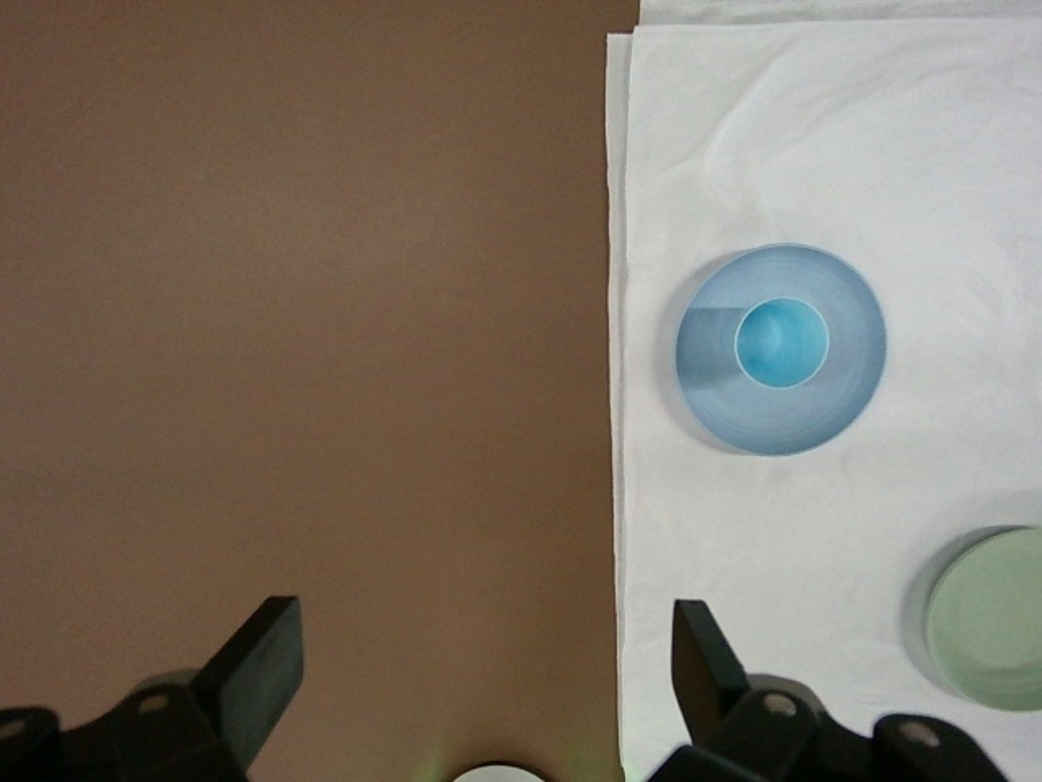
Is the plate @ [845, 401] closer to the image's left edge than to its right edge?
A: yes
B: no
Answer:
B
If you counted objects on each side of the photo's vertical midline, which side's count, left or right, would leave out the cup?
A: left
B: right
Answer:
A
To move the plate @ [845, 401] off the picture by the shortest route, should it be slid right or left?
A: left
B: right
Answer:
B
Moving the cup the least distance sideways to touch a side border, which border, left or right, would it touch?
A: left
B: right
Answer:
B
Pick false or true: the plate @ [845, 401] would be the longer one if set beside the cup.
A: false
B: true
Answer:
B
If you could just squeeze the cup through an opening, would the plate @ [845, 401] make it through that same opening?
A: yes
B: no
Answer:
B
